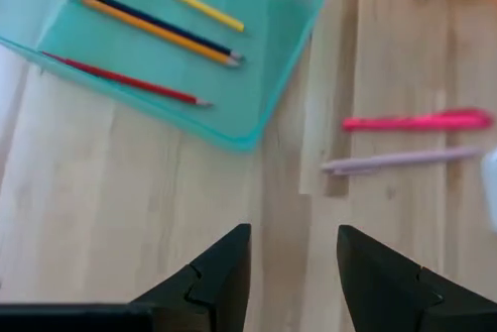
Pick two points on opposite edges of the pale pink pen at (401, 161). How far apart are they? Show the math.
Actual size ≈ 15.1 cm
Edge pixels: (323, 170), (481, 152)
Apparent size = √((481 − 323)² + (170 − 152)²) = 159 px
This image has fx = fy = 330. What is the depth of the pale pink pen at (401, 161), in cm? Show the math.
Distance = focal length × actual size ÷ apparent size = 330 × 15.1 ÷ 159 = 31.3 cm
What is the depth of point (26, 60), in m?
0.311
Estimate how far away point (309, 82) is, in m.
0.314
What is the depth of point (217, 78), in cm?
31.3
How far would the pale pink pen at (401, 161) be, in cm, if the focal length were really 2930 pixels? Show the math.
Distance = focal length × actual size ÷ apparent size = 2930 × 15.1 ÷ 159 = 278.3 cm
